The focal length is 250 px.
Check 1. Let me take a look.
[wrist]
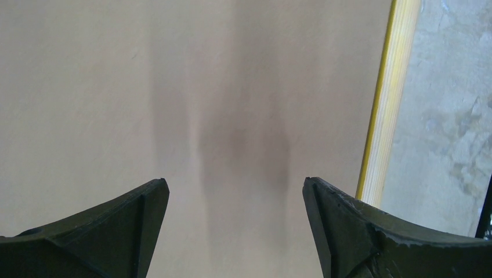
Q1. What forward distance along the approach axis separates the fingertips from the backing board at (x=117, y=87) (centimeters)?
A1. 7.2

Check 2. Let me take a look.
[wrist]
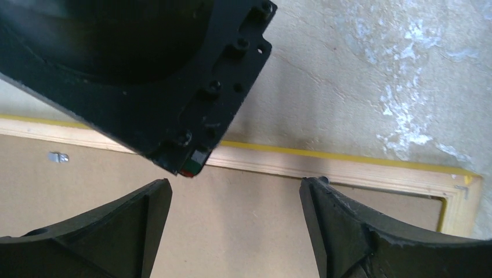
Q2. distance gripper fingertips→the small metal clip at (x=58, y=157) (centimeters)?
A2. 19.2

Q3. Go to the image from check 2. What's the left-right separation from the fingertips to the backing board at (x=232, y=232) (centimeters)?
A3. left: 0.5

